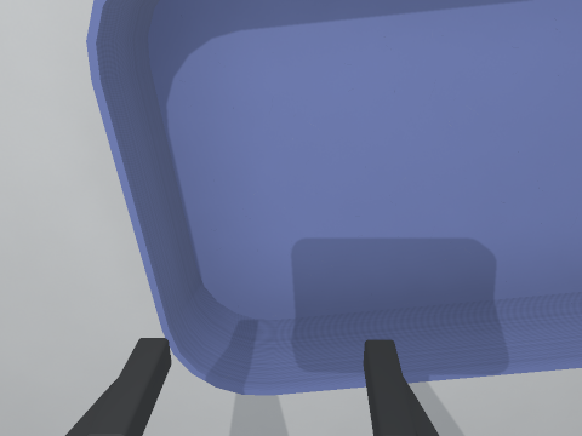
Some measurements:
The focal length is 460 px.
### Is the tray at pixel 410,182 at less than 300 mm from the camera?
yep

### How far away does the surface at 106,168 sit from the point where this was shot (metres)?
0.186 m

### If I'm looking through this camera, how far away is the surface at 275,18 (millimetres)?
159 mm

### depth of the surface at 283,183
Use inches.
7.2 in

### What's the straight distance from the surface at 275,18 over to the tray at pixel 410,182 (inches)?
3.1 in

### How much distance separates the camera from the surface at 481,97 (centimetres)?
16.7 cm

